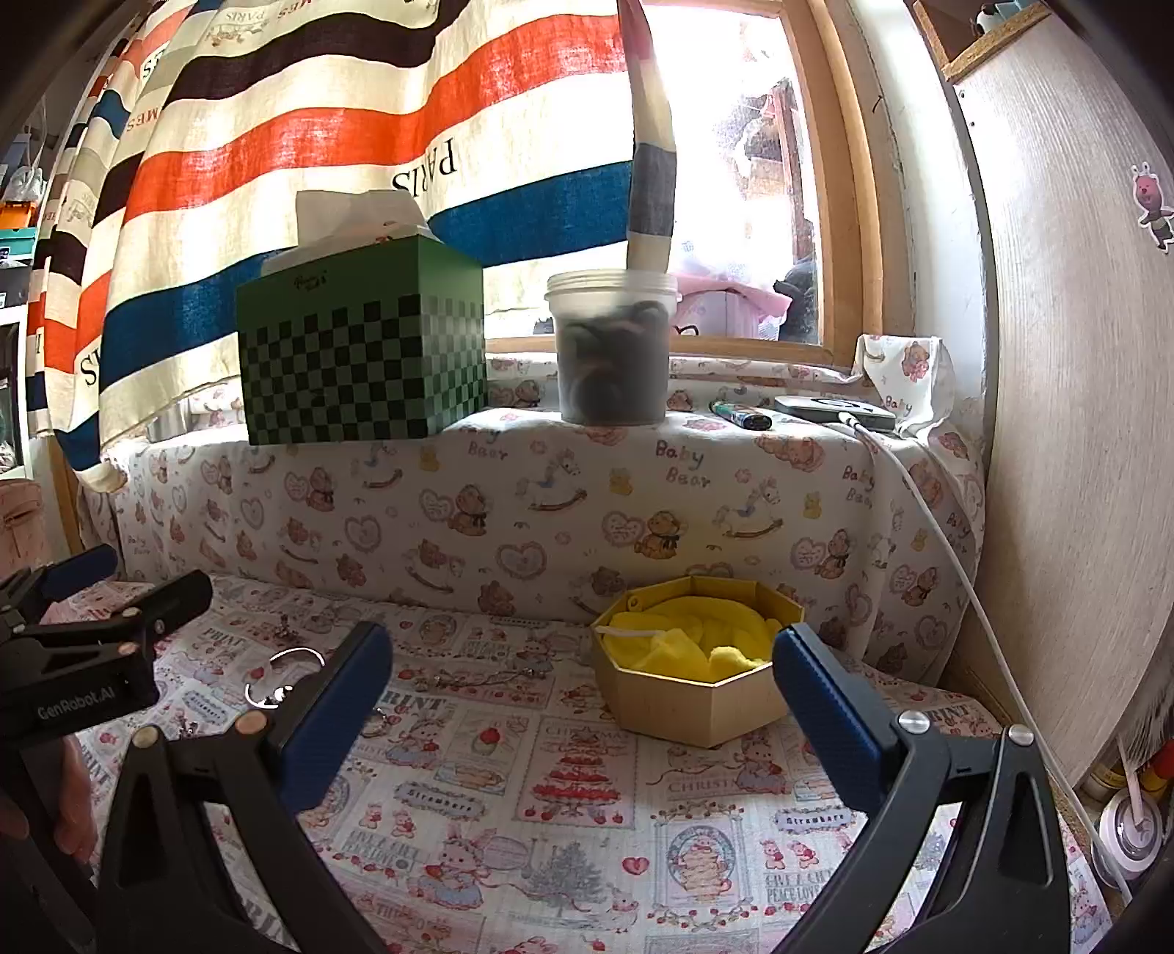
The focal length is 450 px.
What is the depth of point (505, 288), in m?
0.350
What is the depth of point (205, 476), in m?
0.325
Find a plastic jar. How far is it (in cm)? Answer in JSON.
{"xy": [613, 316], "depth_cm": 27.0}
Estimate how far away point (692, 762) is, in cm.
18.6
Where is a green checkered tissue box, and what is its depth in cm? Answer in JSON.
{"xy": [365, 343], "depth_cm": 25.0}
